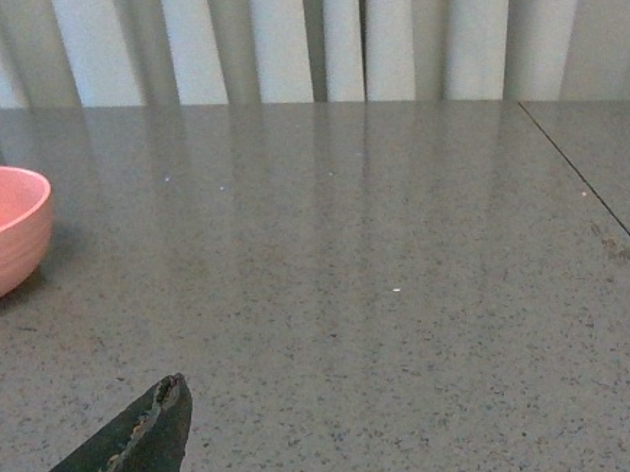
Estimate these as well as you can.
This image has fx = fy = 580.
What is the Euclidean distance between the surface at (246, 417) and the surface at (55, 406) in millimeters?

Approximately 94 millimetres

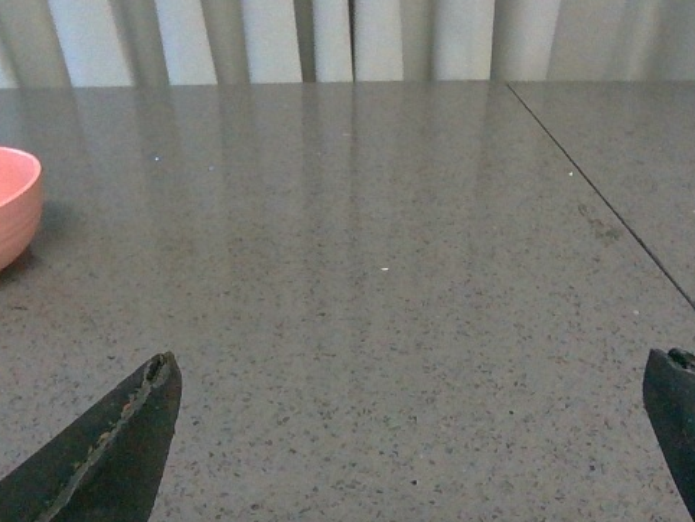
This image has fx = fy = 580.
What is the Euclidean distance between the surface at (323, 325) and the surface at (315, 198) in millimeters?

Approximately 154 millimetres

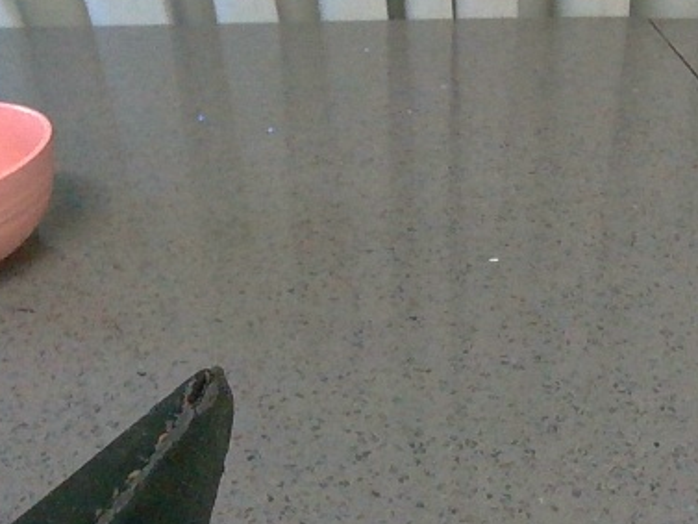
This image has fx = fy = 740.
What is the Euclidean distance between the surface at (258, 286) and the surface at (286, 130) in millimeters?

Approximately 179 millimetres

